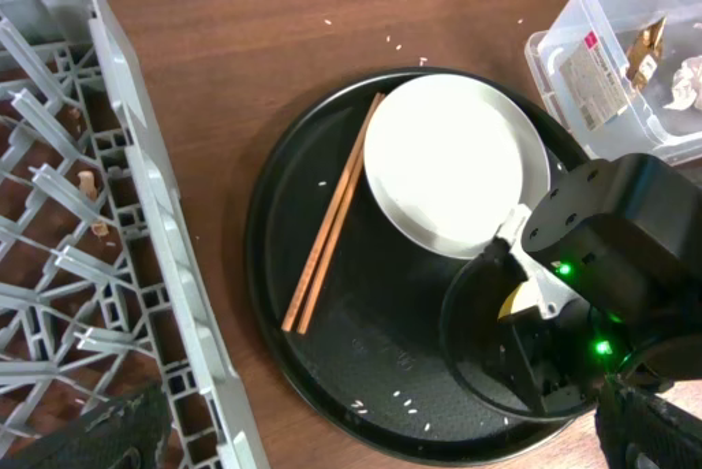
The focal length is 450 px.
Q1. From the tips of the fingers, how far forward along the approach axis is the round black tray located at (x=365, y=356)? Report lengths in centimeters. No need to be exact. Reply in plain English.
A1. The axial distance from the jaws to the round black tray is 23cm.

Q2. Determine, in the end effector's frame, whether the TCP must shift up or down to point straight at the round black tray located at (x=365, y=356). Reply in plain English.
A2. In the tool frame, the vertical direction toward the round black tray located at (x=365, y=356) is down.

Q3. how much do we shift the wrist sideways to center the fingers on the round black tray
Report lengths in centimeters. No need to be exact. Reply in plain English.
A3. For the fingers to line up with the round black tray, the hand should shift 2cm to the left.

